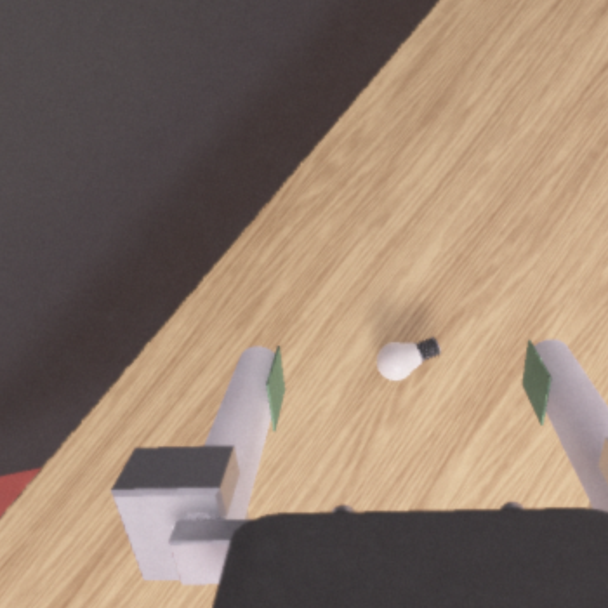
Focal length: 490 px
Query: How much further along its pointing direction must the tool tip go to reach the level of the bulb? Give it in centimeters. Leave out the unit.
Result: 11.4
Query: Compute the x-y correction (gripper frame, no approach) needed to point the gripper at pixel (541, 148). Give it in centimeters. Leave out the unit. Use signs: + is left and down.
Result: -11.6, -3.2
Query: how far is pixel (40, 132) off the gripper line vertically in the hand cam
Give it in centimeters. Leave out the unit. Positive means down.
Result: -5.3
Query: For the next grasp on the bulb, shift left or shift right?
Result: right
